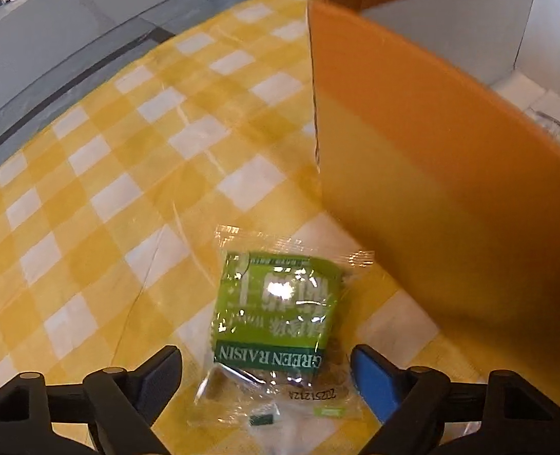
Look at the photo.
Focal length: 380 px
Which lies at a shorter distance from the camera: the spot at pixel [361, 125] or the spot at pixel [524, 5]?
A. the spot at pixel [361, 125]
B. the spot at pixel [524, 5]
A
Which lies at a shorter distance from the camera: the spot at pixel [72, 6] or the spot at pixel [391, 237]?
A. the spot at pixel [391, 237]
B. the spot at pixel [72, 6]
A
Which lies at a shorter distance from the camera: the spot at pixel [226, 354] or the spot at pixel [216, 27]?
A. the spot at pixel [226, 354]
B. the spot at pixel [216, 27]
A
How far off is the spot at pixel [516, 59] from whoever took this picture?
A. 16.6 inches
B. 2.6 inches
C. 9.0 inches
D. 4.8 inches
C
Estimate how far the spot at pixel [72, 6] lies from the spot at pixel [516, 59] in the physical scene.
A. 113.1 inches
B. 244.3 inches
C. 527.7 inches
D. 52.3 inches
D
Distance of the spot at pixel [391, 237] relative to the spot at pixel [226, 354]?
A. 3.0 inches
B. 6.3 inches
A
